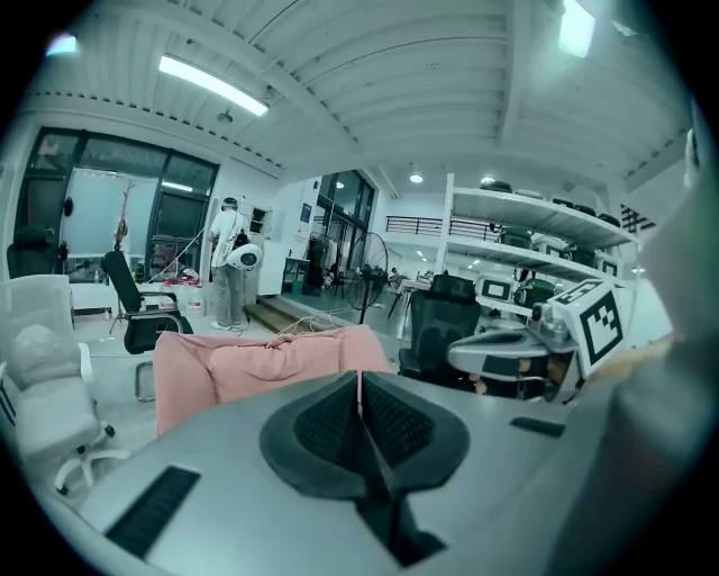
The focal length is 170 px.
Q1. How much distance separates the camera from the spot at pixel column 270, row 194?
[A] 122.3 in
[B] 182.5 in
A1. [A] 122.3 in

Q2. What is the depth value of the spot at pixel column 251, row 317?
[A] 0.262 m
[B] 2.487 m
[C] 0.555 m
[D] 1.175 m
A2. [B] 2.487 m

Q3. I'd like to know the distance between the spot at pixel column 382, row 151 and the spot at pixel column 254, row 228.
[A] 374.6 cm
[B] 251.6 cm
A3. [B] 251.6 cm

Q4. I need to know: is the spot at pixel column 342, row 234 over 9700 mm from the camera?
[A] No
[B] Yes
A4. [A] No

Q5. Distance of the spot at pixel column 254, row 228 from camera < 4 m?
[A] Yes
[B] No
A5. [A] Yes

